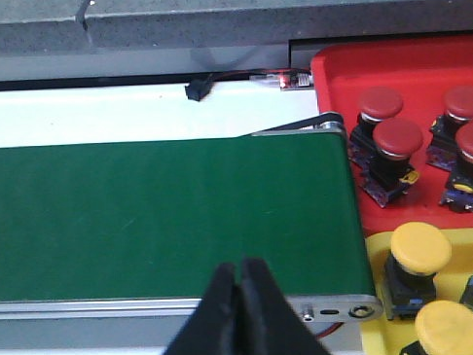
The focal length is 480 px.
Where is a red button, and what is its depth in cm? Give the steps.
Position in the image: (397, 135)
Edges: (374, 130), (422, 142)
Apparent span = sqrt((422 - 374)^2 + (142 - 130)^2) = 49 px
Actual span ≈ 3.7 cm
Depth = focal length * actual span / apparent span = 480 * 3.7 / 49 = 36.2 cm
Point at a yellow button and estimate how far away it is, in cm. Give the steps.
Position in the image: (418, 246)
Edges: (399, 226), (441, 268)
Apparent span = sqrt((441 - 399)^2 + (268 - 226)^2) = 59 px
Actual span ≈ 3.6 cm
Depth = focal length * actual span / apparent span = 480 * 3.6 / 59 = 29.3 cm
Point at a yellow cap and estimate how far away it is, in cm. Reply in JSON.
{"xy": [451, 334], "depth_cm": 27.0}
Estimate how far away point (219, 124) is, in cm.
52.4
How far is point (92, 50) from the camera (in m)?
0.543
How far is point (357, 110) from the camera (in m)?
0.515
